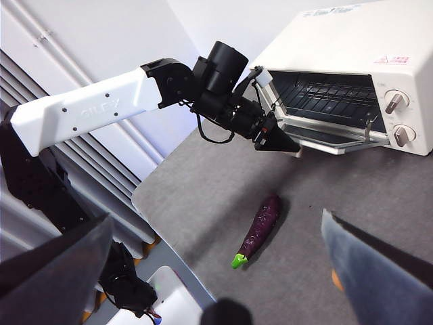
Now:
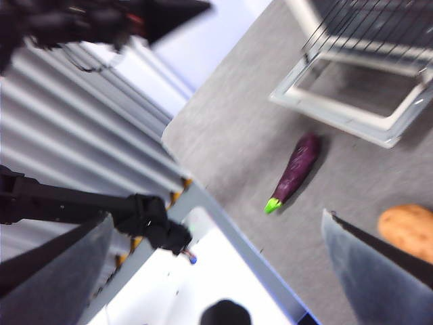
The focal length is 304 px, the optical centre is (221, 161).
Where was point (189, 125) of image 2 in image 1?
[161, 185]
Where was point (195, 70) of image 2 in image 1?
[167, 137]
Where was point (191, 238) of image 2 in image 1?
[156, 297]
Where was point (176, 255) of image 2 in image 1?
[139, 317]
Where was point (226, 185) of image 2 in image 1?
[195, 243]
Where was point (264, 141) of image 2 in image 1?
[232, 201]
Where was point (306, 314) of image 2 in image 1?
out of view
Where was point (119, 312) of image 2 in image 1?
out of view
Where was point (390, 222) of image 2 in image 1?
hidden
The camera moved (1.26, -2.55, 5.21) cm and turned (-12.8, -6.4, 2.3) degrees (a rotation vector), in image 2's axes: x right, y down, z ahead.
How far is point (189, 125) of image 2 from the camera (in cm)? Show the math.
Match in image 1: (161, 185)
Lens distortion: small
With the camera's turn undone = (161, 185) rotated by (12.8, 6.4, -2.3) degrees = (195, 119)
Disparity in x = 195 - 189 = 6 px, too small to triangulate
Depth ≈ 87.6 cm
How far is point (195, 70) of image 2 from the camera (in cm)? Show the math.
Match in image 1: (167, 137)
Lens distortion: small
With the camera's turn undone = (167, 137) rotated by (12.8, 6.4, -2.3) degrees = (198, 69)
Disparity in x = 198 - 195 = 3 px, too small to triangulate
Depth ≈ 159.0 cm
